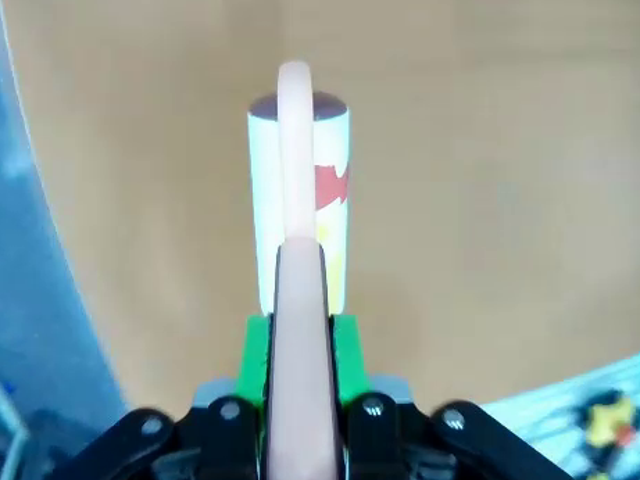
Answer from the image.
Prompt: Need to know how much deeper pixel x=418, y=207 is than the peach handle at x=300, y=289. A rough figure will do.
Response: Around 305 millimeters deeper.

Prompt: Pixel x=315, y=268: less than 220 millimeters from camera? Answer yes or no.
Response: yes

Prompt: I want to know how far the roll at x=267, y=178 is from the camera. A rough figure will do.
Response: It's about 180 millimeters away.

